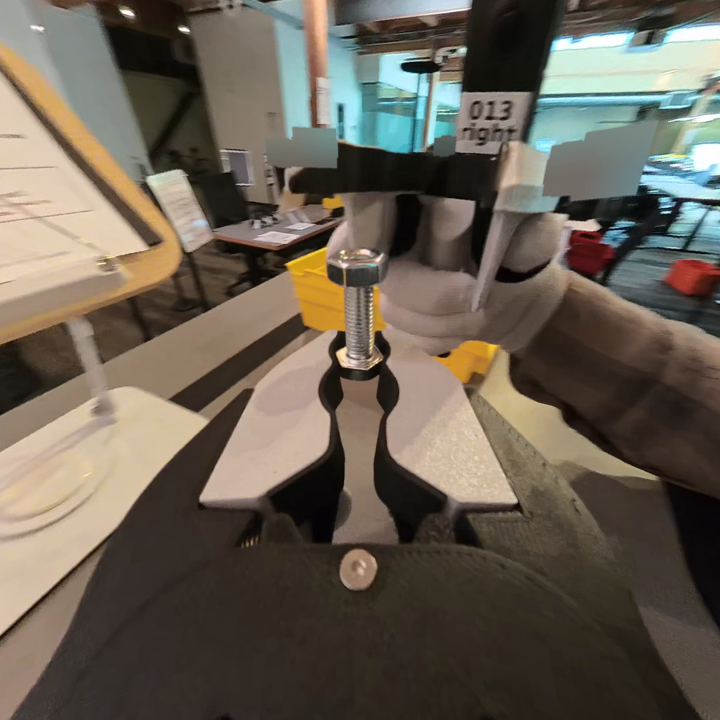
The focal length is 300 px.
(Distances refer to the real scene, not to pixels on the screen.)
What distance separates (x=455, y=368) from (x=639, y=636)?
0.34m

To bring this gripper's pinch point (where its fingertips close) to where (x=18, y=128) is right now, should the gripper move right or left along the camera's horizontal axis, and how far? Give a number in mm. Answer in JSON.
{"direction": "left", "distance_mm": 249}

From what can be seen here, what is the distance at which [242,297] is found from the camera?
57.2 cm

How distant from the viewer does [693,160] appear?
4640mm

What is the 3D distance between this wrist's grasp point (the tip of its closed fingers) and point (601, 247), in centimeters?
253.0

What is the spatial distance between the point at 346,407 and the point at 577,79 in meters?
7.36

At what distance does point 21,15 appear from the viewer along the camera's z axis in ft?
8.99

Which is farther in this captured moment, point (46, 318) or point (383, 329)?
point (383, 329)

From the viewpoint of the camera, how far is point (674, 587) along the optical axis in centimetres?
21.1

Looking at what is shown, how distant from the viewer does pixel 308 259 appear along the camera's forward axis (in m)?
0.46

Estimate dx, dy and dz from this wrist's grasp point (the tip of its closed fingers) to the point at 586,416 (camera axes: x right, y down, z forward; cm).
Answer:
(18.1, 5.5, 9.9)

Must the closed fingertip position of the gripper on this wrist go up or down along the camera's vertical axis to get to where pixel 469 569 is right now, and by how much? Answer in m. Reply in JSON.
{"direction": "down", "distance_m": 0.044}

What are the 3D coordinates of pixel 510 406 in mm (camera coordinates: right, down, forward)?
(174, 53, 348)

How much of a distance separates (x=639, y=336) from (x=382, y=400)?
0.722 feet

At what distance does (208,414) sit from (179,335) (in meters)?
0.20

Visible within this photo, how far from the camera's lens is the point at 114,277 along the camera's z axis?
8.34 inches

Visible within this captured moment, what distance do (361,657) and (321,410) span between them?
53 mm

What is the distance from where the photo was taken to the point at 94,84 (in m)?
4.96

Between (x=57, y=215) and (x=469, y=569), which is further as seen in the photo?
(x=57, y=215)

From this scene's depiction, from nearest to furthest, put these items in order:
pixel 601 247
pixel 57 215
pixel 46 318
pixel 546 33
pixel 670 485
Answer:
pixel 546 33, pixel 46 318, pixel 57 215, pixel 670 485, pixel 601 247

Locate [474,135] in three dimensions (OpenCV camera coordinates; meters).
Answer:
(0.071, -0.139, 0.187)

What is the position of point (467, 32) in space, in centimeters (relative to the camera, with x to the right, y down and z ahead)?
(5.7, -17.3, 15.9)

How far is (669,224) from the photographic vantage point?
15.014 ft

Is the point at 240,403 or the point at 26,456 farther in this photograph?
the point at 26,456

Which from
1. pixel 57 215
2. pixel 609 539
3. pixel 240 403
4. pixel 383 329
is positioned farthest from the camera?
pixel 383 329

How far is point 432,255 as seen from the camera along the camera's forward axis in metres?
0.17

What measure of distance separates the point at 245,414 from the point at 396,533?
0.668 ft
